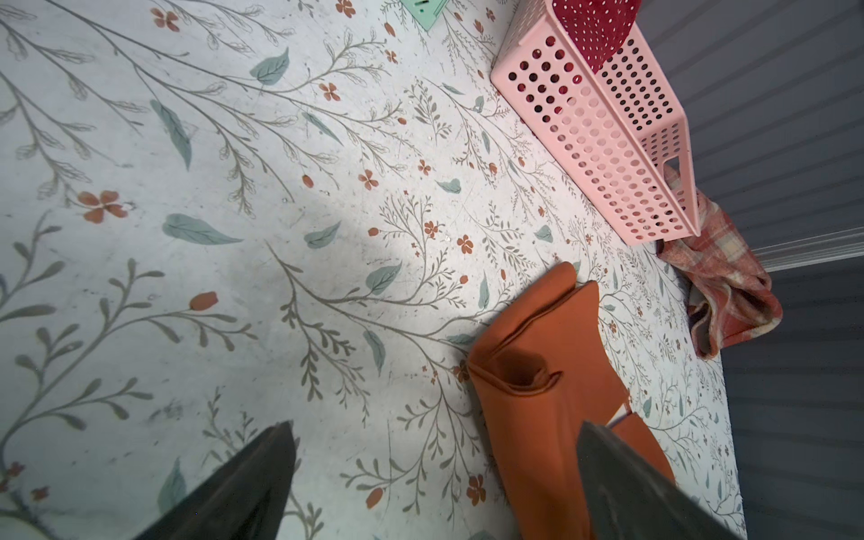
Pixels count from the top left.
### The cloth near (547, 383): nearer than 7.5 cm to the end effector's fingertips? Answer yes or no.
No.

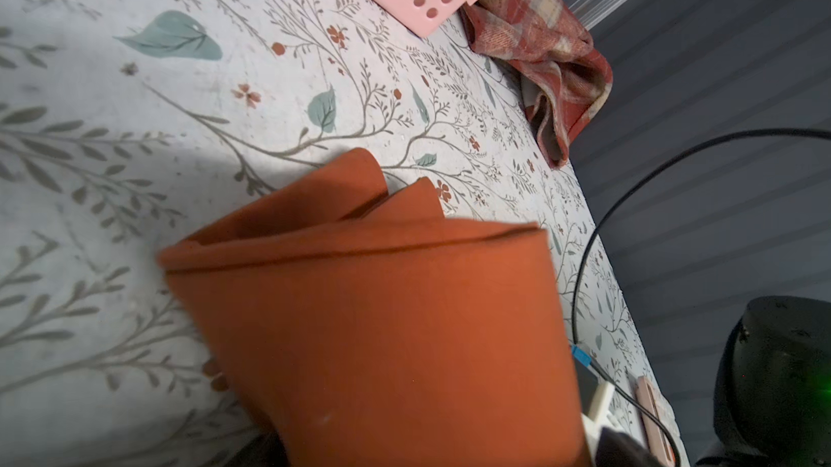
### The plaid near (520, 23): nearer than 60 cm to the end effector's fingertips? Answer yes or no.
Yes.

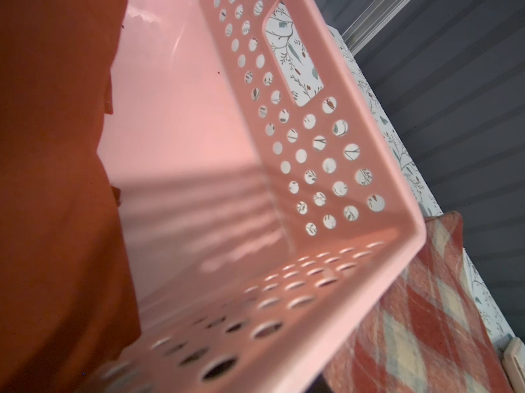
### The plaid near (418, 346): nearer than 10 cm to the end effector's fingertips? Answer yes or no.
No.

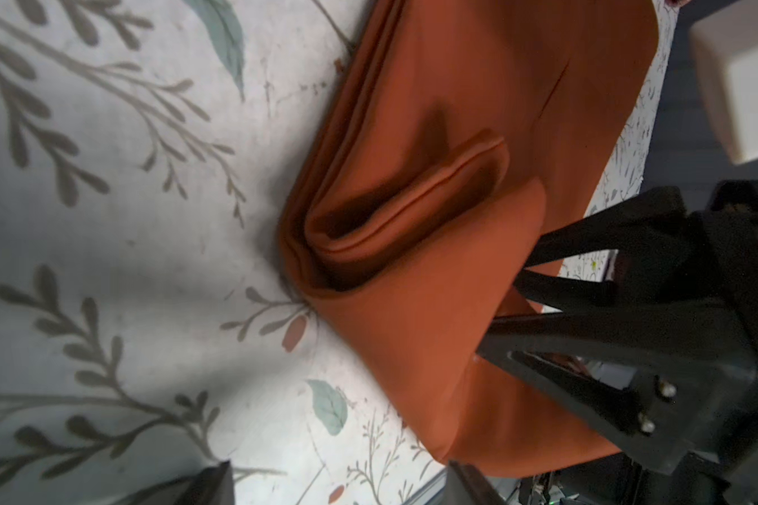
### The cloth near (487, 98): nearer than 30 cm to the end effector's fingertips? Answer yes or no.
Yes.

